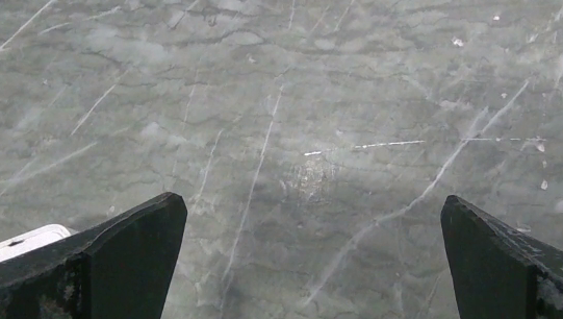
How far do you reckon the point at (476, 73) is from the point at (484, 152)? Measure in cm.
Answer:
3.8 centimetres
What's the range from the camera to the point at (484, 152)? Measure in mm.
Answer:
177 millimetres
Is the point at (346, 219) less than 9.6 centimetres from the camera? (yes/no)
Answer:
no
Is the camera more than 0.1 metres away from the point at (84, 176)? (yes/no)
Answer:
yes
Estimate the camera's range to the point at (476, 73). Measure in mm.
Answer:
191 millimetres
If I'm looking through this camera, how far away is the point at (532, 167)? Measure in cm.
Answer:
17.1 centimetres
